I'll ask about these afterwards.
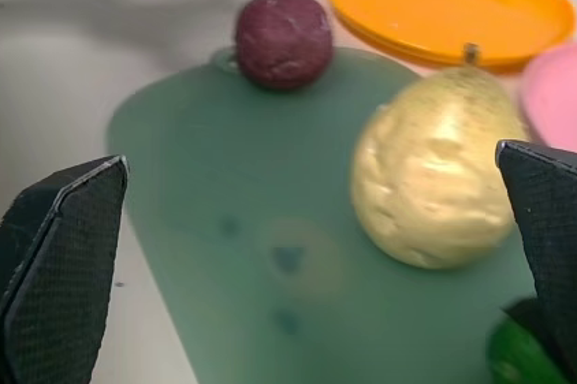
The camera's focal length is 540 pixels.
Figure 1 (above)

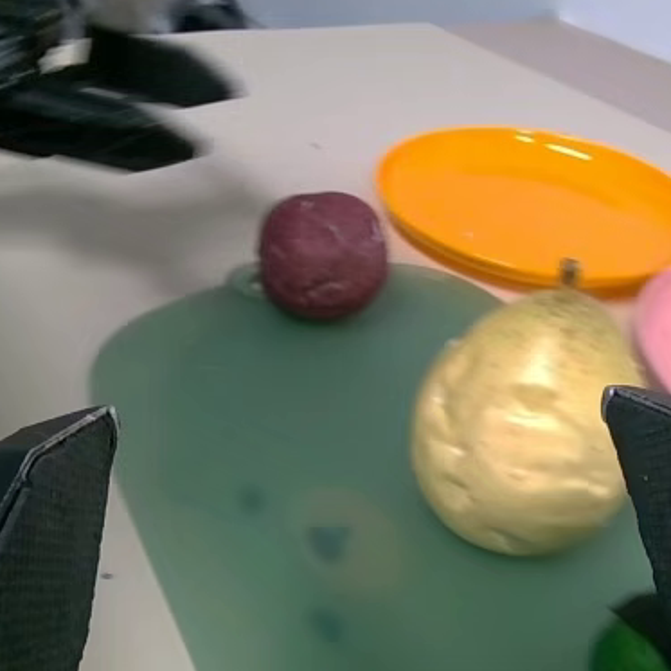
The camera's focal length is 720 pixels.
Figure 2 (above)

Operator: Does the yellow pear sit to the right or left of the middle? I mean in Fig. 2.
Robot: right
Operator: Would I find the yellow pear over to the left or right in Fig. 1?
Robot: right
